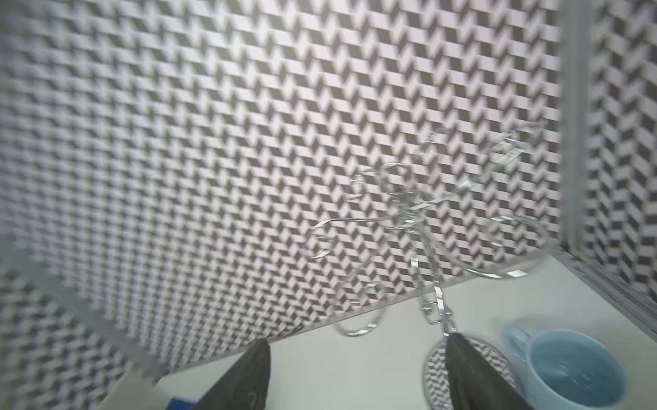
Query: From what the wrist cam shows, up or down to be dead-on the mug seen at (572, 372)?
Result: Should be down.
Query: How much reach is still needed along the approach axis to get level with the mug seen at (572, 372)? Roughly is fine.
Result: 125 mm more.
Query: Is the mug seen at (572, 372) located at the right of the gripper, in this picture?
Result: yes
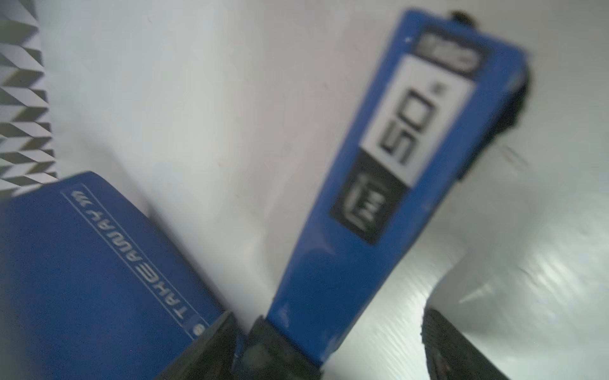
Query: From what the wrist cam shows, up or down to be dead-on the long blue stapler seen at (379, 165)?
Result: Should be up.
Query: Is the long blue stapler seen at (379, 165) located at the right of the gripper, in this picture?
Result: yes
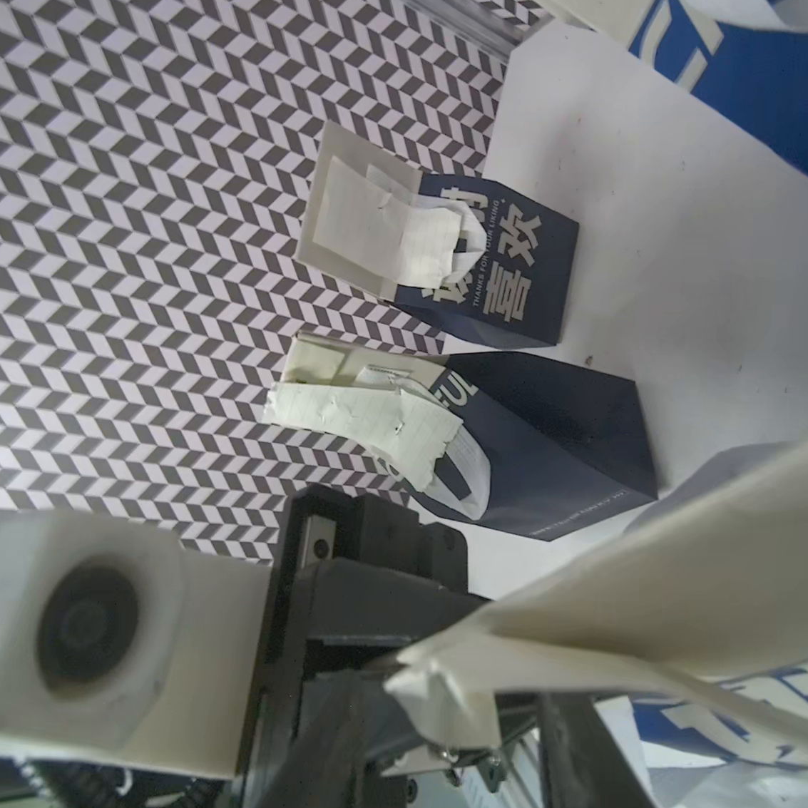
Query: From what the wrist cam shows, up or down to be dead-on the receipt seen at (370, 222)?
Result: Should be up.
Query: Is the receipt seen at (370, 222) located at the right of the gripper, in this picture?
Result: no
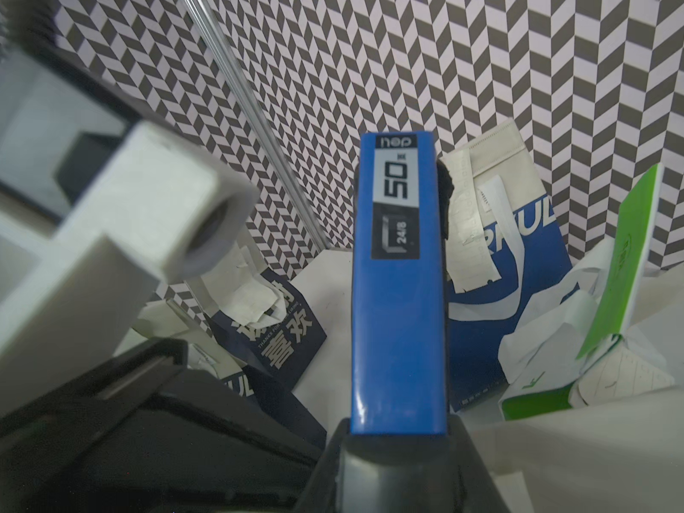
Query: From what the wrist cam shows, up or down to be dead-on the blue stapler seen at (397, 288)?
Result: Should be up.
